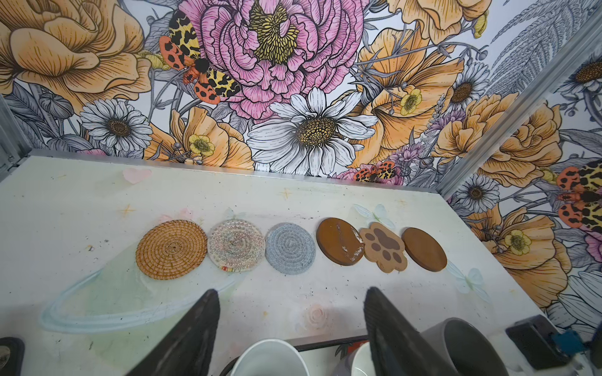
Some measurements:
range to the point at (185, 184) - 18.8 inches
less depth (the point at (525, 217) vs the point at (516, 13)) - the point at (516, 13)
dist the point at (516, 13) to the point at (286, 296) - 28.8 inches
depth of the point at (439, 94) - 21.7 inches
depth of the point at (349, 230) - 19.5 inches
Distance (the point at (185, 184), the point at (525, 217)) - 35.8 inches
